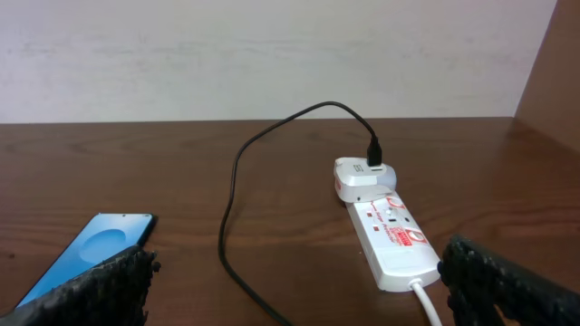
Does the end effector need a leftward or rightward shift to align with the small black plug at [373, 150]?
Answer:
Right.
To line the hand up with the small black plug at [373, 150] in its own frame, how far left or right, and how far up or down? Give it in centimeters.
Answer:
Right 10.0 centimetres, down 6.0 centimetres.
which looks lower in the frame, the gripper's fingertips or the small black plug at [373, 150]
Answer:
The gripper's fingertips.
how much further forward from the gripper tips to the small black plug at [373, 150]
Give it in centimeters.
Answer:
24.8 centimetres.
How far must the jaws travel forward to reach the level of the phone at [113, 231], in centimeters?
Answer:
19.4 centimetres.
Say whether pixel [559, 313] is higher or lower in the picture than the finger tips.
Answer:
Lower.
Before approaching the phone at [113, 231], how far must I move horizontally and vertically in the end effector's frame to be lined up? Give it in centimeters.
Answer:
Left 19.7 centimetres, down 13.7 centimetres.
